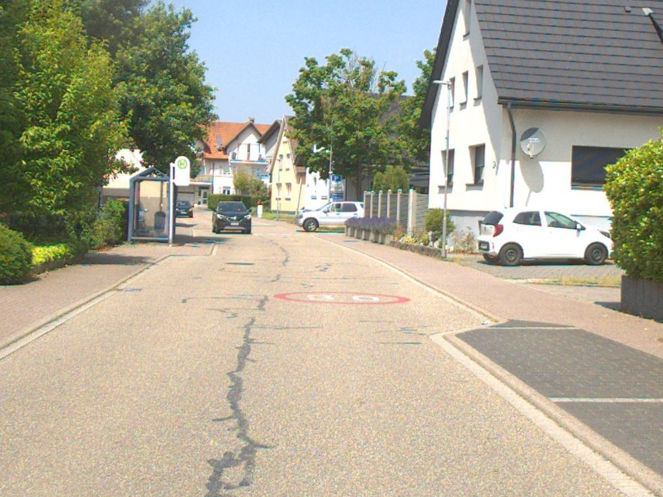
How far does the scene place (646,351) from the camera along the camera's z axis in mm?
11729

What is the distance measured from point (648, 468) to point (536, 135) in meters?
25.2

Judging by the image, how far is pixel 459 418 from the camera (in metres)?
8.14

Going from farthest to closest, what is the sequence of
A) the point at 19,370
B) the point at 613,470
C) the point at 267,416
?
the point at 19,370 → the point at 267,416 → the point at 613,470

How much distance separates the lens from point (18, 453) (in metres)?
6.67

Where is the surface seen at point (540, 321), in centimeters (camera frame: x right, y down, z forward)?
(289, 96, 1494)

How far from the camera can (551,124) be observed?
31584mm

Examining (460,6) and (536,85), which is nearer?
(536,85)

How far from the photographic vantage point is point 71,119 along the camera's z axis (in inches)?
932

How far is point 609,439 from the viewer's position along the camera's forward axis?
286 inches

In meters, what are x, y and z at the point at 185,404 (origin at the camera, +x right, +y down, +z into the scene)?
(-1.14, 1.17, 8.40)

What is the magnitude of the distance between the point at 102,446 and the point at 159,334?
20.2 feet

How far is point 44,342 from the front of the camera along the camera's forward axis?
11.9 meters

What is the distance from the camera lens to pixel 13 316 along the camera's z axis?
14063 mm

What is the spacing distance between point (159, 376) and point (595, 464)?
14.5 ft

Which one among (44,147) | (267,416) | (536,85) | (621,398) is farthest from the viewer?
(536,85)

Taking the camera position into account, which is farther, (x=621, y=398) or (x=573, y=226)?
(x=573, y=226)

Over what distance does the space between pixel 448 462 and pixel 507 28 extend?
90.2 feet

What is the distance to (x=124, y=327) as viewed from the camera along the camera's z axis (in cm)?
1355

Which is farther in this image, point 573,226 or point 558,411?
point 573,226

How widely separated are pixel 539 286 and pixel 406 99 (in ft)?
147

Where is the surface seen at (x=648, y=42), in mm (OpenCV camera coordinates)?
(9870, -6100, 33249)

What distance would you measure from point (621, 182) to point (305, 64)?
2049 inches
